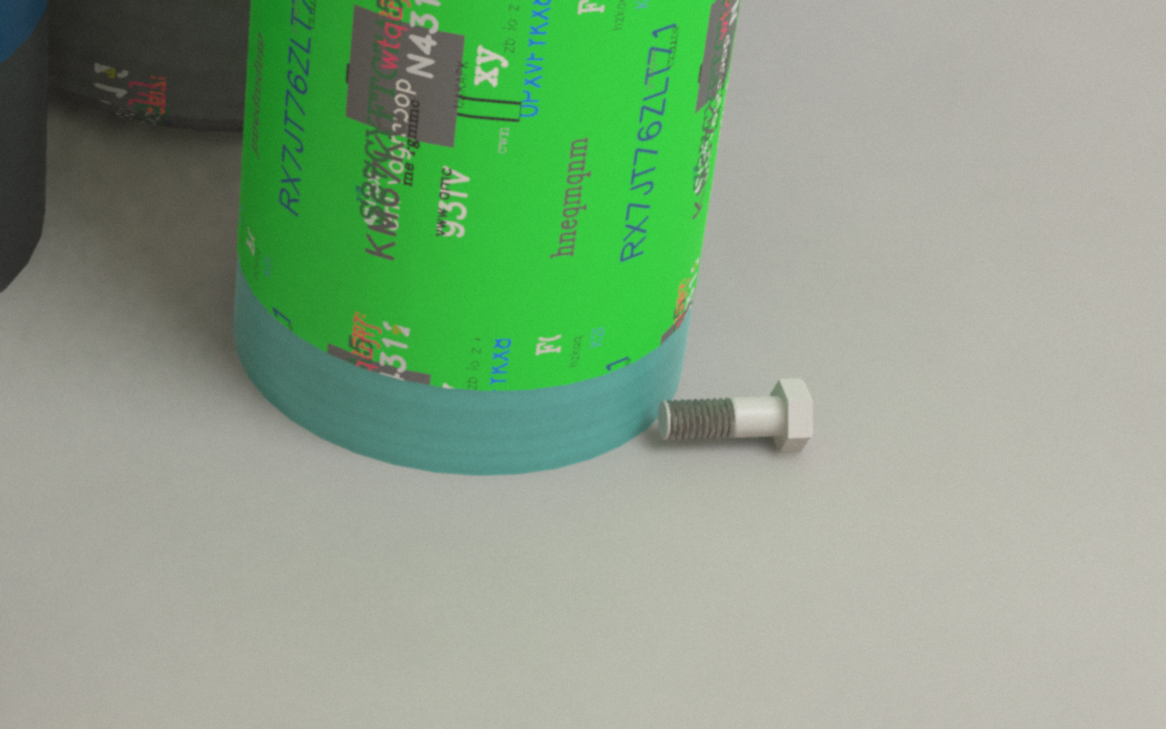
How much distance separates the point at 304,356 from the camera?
458 mm

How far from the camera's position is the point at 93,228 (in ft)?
1.64

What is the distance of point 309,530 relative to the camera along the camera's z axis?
1.464 feet

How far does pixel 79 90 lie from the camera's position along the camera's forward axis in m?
0.52

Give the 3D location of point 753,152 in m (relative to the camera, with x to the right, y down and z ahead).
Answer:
(0.029, -0.035, 0.541)

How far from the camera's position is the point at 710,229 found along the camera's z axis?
1.707 ft

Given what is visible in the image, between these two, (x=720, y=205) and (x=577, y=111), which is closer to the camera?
(x=577, y=111)

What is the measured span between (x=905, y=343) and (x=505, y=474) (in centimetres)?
7.4

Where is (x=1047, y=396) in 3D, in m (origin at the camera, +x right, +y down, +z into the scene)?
(0.070, 0.005, 0.492)

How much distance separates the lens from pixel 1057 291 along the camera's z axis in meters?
0.52

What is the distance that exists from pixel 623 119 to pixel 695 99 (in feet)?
0.05

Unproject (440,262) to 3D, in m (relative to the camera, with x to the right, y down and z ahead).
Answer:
(-0.019, -0.014, 0.440)

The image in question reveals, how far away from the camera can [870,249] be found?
521 mm

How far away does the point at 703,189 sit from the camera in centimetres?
45.9

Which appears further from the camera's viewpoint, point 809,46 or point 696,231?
point 809,46

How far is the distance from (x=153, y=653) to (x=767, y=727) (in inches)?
3.17

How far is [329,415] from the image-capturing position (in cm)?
46.1

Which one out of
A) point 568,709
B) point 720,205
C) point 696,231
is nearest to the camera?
point 568,709

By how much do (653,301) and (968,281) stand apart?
78 millimetres

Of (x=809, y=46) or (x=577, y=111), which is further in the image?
(x=809, y=46)

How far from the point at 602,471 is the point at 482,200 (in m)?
0.05

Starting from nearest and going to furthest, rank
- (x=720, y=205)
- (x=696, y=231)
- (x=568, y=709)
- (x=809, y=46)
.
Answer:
(x=568, y=709) → (x=696, y=231) → (x=720, y=205) → (x=809, y=46)

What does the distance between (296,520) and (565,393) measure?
0.04 meters
